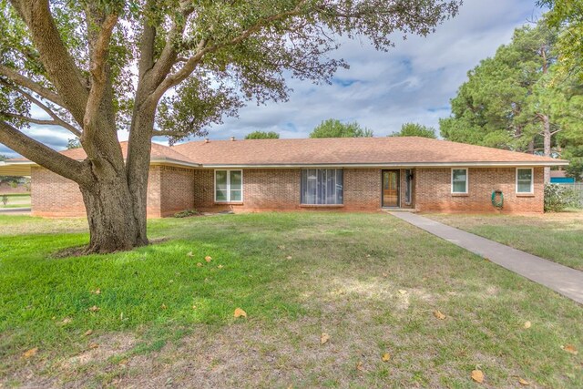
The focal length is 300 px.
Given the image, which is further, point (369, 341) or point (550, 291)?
point (550, 291)

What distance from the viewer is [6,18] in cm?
668

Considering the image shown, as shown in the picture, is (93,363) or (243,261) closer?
(93,363)

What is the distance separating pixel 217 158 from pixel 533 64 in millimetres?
25057

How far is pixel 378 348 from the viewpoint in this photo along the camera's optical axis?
105 inches

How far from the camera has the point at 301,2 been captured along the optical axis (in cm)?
562

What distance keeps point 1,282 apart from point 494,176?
1680 centimetres

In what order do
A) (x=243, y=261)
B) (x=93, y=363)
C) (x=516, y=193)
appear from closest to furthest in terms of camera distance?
(x=93, y=363), (x=243, y=261), (x=516, y=193)

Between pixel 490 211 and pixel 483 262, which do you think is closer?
pixel 483 262

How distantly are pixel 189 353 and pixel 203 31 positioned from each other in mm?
5174

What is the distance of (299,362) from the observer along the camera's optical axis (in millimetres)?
2463

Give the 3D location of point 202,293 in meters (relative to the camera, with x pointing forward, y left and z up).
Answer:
(3.87, 1.16, -1.30)

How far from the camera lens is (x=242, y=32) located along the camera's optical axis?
5.69 meters

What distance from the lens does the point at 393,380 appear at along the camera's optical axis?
7.38 ft

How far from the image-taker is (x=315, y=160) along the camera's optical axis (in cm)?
1469

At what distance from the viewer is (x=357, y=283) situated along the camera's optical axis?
14.2 ft

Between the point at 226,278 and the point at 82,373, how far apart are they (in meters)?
2.23

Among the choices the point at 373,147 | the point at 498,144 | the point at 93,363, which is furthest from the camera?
the point at 498,144

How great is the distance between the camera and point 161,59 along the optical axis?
6383 millimetres

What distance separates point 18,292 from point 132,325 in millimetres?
1931

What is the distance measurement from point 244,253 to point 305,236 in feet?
8.13

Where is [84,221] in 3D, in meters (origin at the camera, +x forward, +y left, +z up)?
(11.78, 8.23, -1.08)

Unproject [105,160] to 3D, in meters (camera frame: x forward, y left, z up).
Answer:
(5.78, 3.63, 0.66)
